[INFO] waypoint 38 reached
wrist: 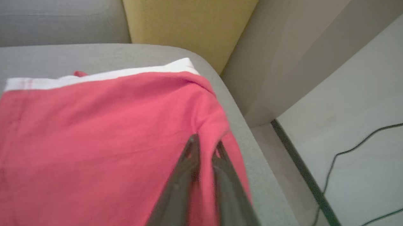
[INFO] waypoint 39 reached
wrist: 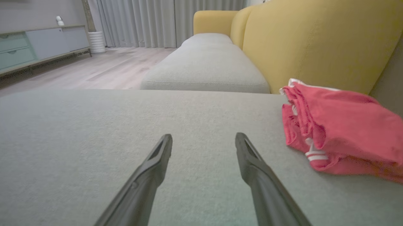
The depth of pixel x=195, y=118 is 301 millimetres.
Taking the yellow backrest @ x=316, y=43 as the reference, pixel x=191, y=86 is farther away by 156 millimetres.
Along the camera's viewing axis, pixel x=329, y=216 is 156 millimetres out.
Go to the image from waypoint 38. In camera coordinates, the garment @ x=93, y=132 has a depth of 141 millimetres.
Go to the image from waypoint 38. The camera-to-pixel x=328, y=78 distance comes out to 523 millimetres.
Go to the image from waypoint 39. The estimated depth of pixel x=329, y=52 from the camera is 491 millimetres.
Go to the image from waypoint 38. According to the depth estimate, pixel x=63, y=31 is 354 millimetres from the camera.
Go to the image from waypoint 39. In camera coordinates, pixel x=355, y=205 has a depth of 165 millimetres.
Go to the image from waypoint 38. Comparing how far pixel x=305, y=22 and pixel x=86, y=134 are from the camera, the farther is pixel x=305, y=22.
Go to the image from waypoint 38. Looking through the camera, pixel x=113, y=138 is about 141 millimetres away.
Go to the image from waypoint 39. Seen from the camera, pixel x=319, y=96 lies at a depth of 256 millimetres.
